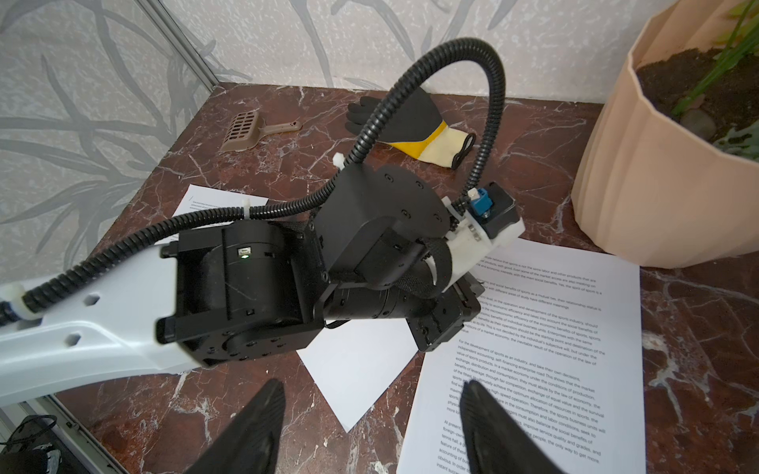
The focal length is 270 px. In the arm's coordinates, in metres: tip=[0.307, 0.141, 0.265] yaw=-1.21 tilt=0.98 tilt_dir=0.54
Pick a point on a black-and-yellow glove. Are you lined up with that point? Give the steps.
Black-and-yellow glove: pixel (417, 130)
Where the gripper would land if lowered vertically: (427, 392)
Error right in the image: about 0.018 m (as if seen from straight overhead; perspective puts the point's pixel left of the landing spot)
Error up in the image: about 0.363 m
Image right, in the arm's axes = (cos(yaw), sin(yaw)) = (cos(-1.21), sin(-1.21)) = (0.353, -0.936)
Image up, in the arm's axes = (-sin(yaw), cos(yaw)) = (0.936, 0.353)
Move = error right * image right + error up * image up = 0.018 * (0.353, -0.936) + 0.363 * (0.936, 0.353) = (0.346, 0.111) m
Target = tip + move = (0.307, 0.141) + (0.346, 0.111) = (0.653, 0.252) m
Distance to move = sqrt(0.346^2 + 0.111^2) = 0.363 m
Lined up (within 0.02 m)? 0.363 >= 0.02, so no
